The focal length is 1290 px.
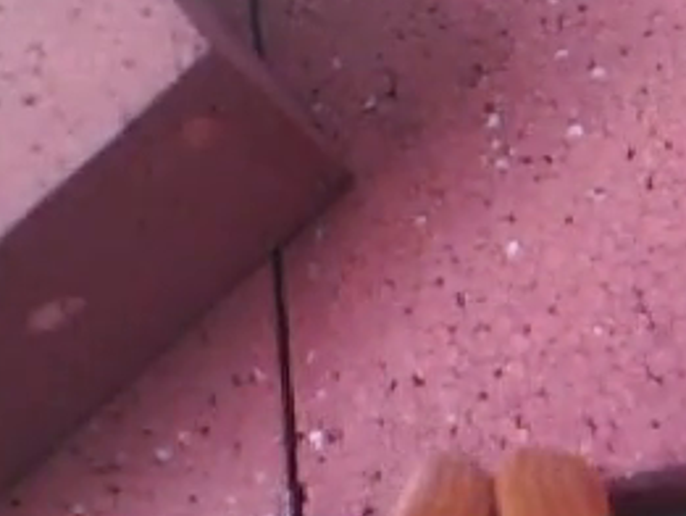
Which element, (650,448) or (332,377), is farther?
(332,377)

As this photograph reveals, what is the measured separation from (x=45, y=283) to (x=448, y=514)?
10.3cm

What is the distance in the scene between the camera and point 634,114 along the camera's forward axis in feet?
0.650

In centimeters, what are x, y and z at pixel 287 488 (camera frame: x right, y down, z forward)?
(-0.8, 3.5, 20.4)

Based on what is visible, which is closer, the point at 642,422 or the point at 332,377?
the point at 642,422

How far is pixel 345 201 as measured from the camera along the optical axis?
215mm

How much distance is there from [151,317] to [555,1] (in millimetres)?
83

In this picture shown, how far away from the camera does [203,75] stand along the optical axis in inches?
7.00

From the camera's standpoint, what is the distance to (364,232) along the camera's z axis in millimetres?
211

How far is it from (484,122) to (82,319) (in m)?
0.069

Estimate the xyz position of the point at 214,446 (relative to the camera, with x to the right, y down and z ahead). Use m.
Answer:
(-0.020, 0.030, 0.211)

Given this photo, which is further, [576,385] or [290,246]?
[290,246]

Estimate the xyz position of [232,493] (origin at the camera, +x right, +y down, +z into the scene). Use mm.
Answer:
(-17, 36, 207)

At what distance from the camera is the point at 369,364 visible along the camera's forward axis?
0.671ft

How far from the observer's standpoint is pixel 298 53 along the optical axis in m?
0.227

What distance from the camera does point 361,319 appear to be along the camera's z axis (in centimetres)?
20.7

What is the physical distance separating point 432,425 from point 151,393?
4.9cm

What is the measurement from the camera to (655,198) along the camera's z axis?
19.3 cm

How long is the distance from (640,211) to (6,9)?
0.096 metres

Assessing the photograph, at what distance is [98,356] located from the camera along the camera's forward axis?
210 mm

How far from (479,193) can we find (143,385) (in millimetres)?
64
